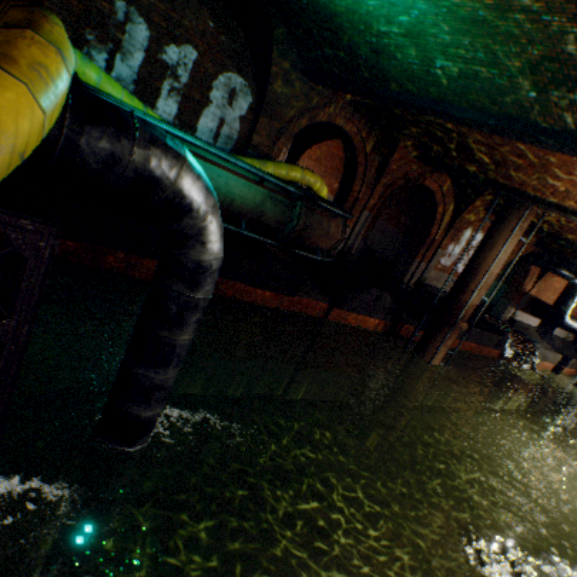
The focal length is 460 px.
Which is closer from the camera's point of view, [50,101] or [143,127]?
[50,101]

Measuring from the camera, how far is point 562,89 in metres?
5.97

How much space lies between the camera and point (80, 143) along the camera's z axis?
3.53 m

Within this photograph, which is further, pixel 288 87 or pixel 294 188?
pixel 288 87

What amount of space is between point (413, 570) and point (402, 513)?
239 cm

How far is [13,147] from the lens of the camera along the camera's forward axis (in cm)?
232

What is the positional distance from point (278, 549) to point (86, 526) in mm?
5975

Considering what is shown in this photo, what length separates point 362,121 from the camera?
14390mm

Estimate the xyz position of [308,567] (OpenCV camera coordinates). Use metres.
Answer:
(0.47, 6.55, 9.88)

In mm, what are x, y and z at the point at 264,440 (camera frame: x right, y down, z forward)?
(-714, 4644, 13251)

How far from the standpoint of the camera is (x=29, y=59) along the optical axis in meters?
2.56

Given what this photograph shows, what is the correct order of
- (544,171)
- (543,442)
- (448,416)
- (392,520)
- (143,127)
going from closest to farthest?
1. (143,127)
2. (544,171)
3. (392,520)
4. (448,416)
5. (543,442)

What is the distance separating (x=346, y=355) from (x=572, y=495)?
15.6 meters

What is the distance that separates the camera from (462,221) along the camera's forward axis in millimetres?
18740

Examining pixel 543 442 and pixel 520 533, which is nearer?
pixel 520 533

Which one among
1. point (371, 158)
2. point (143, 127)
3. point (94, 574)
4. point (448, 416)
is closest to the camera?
point (143, 127)

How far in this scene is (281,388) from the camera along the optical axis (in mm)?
14940

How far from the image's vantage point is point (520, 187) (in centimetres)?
1184

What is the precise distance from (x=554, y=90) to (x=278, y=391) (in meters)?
11.3

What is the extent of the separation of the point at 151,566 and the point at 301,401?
25.7 ft

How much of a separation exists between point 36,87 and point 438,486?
17.6 metres

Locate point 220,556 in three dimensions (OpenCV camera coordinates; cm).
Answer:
(-146, 576, 913)

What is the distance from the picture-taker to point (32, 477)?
8.70 meters
